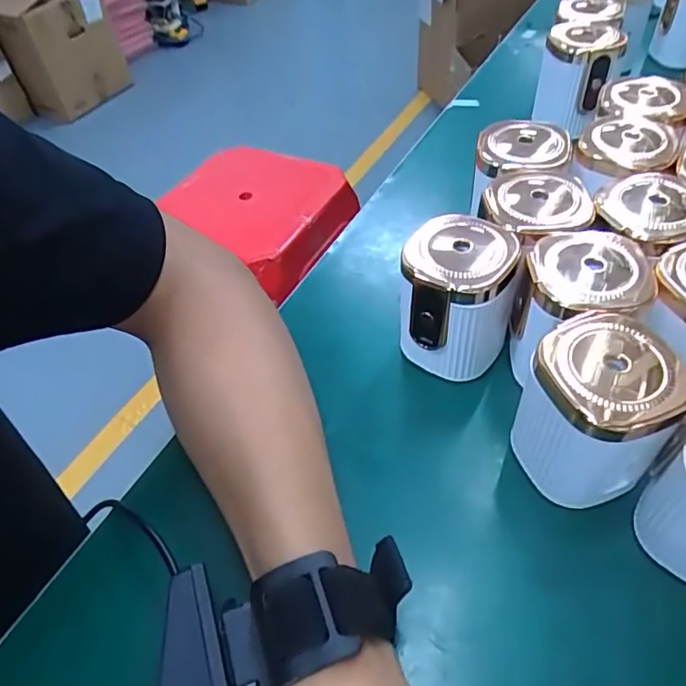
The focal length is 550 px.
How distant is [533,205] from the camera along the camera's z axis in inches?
11.83

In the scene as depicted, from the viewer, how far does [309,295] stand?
1.994 feet

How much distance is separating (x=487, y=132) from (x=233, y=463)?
0.255 m

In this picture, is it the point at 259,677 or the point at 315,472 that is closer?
the point at 259,677

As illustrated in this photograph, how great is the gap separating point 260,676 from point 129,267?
0.184 metres

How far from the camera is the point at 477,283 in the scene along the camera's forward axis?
259mm

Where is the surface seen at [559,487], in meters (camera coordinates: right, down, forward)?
(0.103, 0.069, 0.265)

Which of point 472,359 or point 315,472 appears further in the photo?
point 472,359

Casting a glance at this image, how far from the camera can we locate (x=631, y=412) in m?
0.212

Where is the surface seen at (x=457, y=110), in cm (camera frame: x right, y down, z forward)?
(11.1, -22.5, 53.0)

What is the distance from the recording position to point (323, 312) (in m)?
0.615

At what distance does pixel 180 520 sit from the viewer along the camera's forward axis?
260mm

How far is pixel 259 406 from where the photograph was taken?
0.810ft

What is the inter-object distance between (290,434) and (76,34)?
2.218m

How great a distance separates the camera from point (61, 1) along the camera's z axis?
185.9 cm

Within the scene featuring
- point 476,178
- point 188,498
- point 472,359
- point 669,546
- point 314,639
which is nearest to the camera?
point 314,639

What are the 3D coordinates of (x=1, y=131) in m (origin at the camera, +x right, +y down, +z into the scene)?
(-0.144, -0.089, 0.230)

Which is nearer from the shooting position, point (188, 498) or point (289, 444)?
point (289, 444)

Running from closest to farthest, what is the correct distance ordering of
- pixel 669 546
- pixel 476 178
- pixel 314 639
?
pixel 314 639 < pixel 669 546 < pixel 476 178

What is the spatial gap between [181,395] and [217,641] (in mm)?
108

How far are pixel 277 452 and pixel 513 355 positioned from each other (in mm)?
150

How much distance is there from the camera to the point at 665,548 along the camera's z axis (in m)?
0.237

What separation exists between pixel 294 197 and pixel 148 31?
177.5 centimetres
